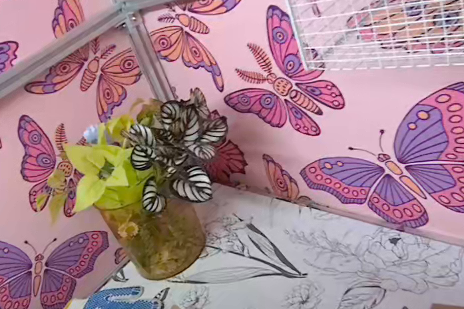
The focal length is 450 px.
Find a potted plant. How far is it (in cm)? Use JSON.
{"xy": [140, 161], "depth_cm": 64.8}
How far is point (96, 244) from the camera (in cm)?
94.3
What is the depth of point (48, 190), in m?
0.860
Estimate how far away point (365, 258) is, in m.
0.651
